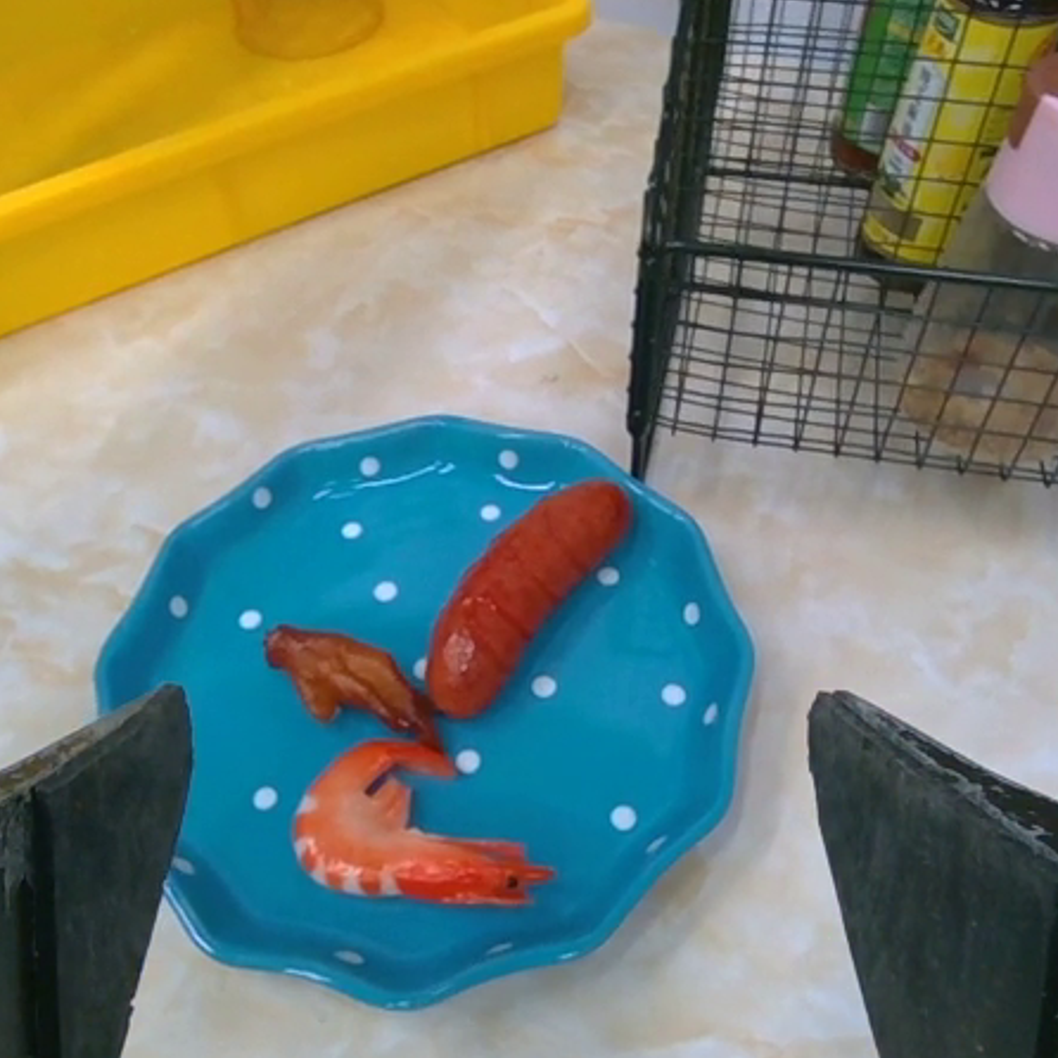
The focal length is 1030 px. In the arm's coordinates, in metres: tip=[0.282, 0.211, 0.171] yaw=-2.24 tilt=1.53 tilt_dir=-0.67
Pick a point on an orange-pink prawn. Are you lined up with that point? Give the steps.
Orange-pink prawn: pixel (404, 838)
Where the gripper would land, going straight down: (534, 1012)
Gap right in the picture: about -0.034 m
Gap up in the picture: about 0.040 m
Picture right, in the arm's axes = (cos(yaw), sin(yaw)) = (cos(-2.24), sin(-2.24)) = (-0.620, -0.784)
Picture up, in the arm's axes = (-sin(yaw), cos(yaw)) = (0.784, -0.620)
Move = gap right * picture right + gap up * picture up = -0.034 * (-0.620, -0.784) + 0.040 * (0.784, -0.620) = (0.052, 0.002) m
New position = tip + move = (0.282, 0.211) + (0.052, 0.002) = (0.334, 0.213) m
Length of the move = sqrt(0.052^2 + 0.002^2) = 0.052 m
Lined up (within 0.02 m)? 0.052 >= 0.02, so no
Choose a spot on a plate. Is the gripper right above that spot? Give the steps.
Plate: pixel (634, 712)
Where the gripper would land, going straight down: (534, 1012)
Gap right in the picture: about 0.032 m
Gap up in the picture: about 0.084 m
Picture right, in the arm's axes = (cos(yaw), sin(yaw)) = (cos(-2.24), sin(-2.24)) = (-0.620, -0.784)
Picture up, in the arm's axes = (-sin(yaw), cos(yaw)) = (0.784, -0.620)
Move = gap right * picture right + gap up * picture up = 0.032 * (-0.620, -0.784) + 0.084 * (0.784, -0.620) = (0.046, -0.077) m
New position = tip + move = (0.282, 0.211) + (0.046, -0.077) = (0.328, 0.134) m
Length of the move = sqrt(0.046^2 + (-0.077)^2) = 0.090 m
Lined up (within 0.02 m)? 0.090 >= 0.02, so no
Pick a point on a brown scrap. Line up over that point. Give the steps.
Brown scrap: pixel (335, 674)
Where the gripper would land, going straight down: (534, 1012)
Gap right in the picture: about -0.057 m
Gap up in the picture: about 0.088 m
Picture right, in the arm's axes = (cos(yaw), sin(yaw)) = (cos(-2.24), sin(-2.24)) = (-0.620, -0.784)
Picture up, in the arm's axes = (-sin(yaw), cos(yaw)) = (0.784, -0.620)
Move = gap right * picture right + gap up * picture up = -0.057 * (-0.620, -0.784) + 0.088 * (0.784, -0.620) = (0.104, -0.010) m
New position = tip + move = (0.282, 0.211) + (0.104, -0.010) = (0.386, 0.201) m
Length of the move = sqrt(0.104^2 + (-0.010)^2) = 0.104 m
Lined up already (within 0.02 m)? 0.104 >= 0.02, so no
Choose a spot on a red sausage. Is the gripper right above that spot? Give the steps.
Red sausage: pixel (525, 598)
Where the gripper would land, going straight down: (534, 1012)
Gap right in the picture: about -0.001 m
Gap up in the picture: about 0.110 m
Picture right, in the arm's axes = (cos(yaw), sin(yaw)) = (cos(-2.24), sin(-2.24)) = (-0.620, -0.784)
Picture up, in the arm's axes = (-sin(yaw), cos(yaw)) = (0.784, -0.620)
Move = gap right * picture right + gap up * picture up = -0.001 * (-0.620, -0.784) + 0.110 * (0.784, -0.620) = (0.087, -0.067) m
New position = tip + move = (0.282, 0.211) + (0.087, -0.067) = (0.369, 0.144) m
Length of the move = sqrt(0.087^2 + (-0.067)^2) = 0.110 m
Lined up (within 0.02 m)? 0.110 >= 0.02, so no
